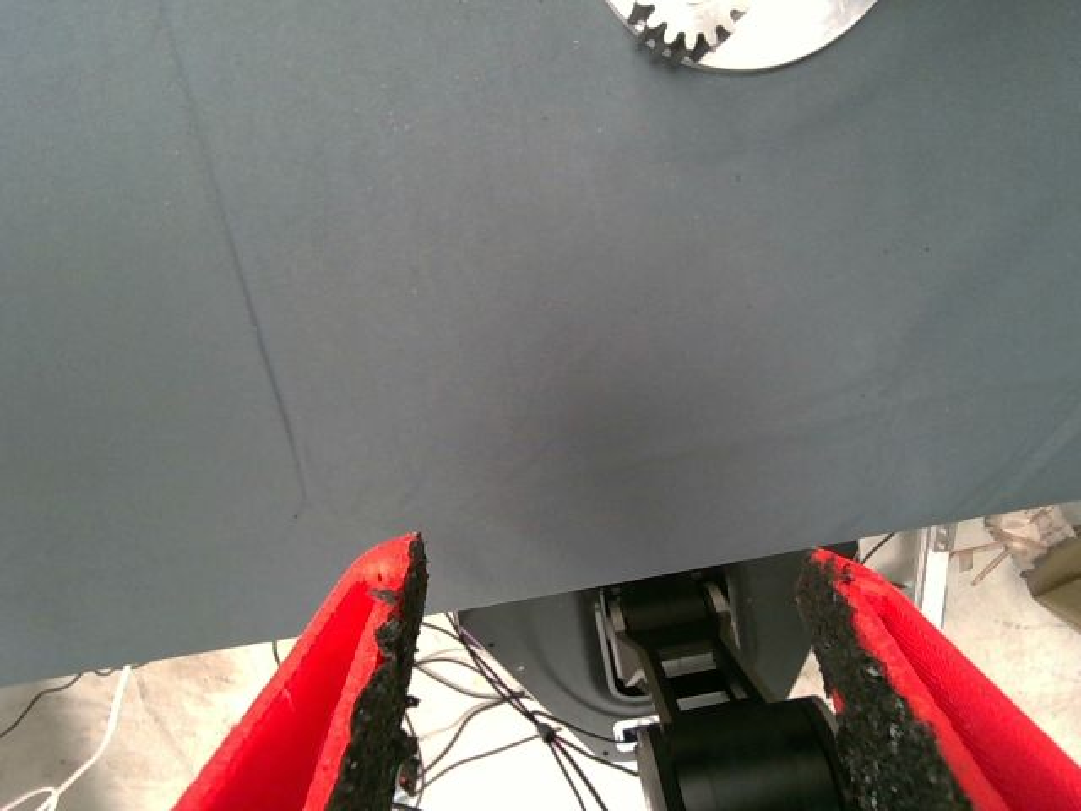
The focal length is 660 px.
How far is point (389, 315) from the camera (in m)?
0.297
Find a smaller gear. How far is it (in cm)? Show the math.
Location: (681, 29)
Endpoints: (635, 31), (732, 31)
Size in pixels = 732 − 635 = 97 px
Actual size ≈ 3.9 cm
Depth = focal length × actual size ÷ size in pixels = 660 × 3.9 ÷ 97 = 26.5 cm
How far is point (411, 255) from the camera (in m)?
0.290
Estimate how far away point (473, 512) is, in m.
0.327
